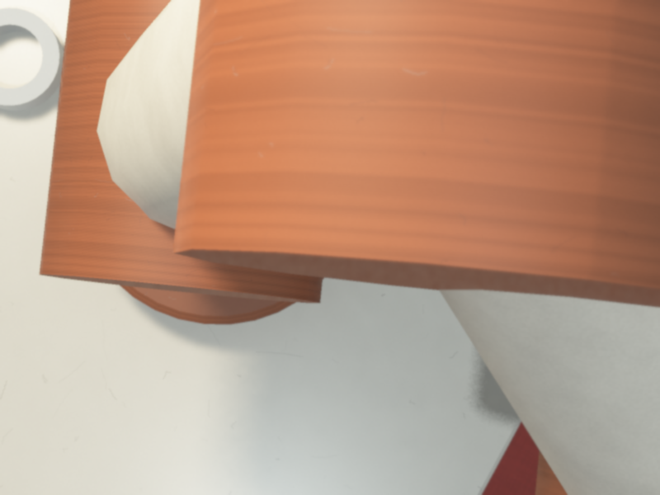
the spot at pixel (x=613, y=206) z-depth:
22.7 cm
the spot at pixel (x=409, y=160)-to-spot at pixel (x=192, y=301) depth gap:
51.8 cm
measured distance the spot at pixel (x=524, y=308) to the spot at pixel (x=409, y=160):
8.6 cm
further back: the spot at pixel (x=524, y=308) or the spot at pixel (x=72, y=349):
the spot at pixel (x=72, y=349)
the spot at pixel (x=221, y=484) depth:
77.5 cm
